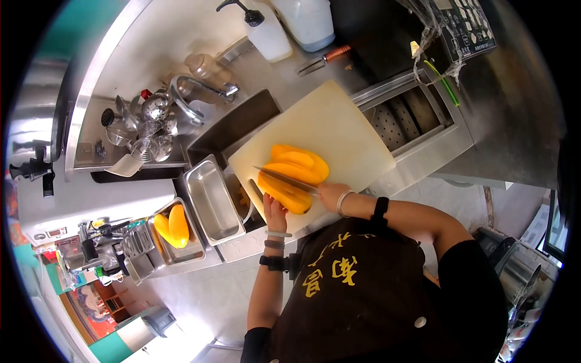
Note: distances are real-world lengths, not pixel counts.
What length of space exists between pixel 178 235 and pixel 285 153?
1.738 feet

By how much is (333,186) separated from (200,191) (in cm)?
45.0

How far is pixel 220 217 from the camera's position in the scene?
615 millimetres

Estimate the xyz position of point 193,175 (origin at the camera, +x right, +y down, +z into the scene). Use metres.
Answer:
(-0.338, -0.022, 0.600)

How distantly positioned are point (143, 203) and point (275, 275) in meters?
1.032

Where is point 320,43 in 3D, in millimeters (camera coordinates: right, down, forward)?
(95, -414, 438)

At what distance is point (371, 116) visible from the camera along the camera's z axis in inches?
25.49

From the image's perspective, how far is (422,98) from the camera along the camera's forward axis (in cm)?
48.1

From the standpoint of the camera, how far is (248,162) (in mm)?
540

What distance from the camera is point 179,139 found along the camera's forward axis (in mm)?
622

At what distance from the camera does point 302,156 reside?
45.8 cm

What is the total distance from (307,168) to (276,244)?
0.201 metres

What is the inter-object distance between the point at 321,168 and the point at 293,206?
11.4 centimetres

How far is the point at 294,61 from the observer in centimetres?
51.1

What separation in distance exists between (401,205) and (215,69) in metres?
0.742

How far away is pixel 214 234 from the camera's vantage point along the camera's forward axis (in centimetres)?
57.3

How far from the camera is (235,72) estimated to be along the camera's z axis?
57.4cm

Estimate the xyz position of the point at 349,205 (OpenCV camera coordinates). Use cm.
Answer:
(12.8, 5.0, 37.7)
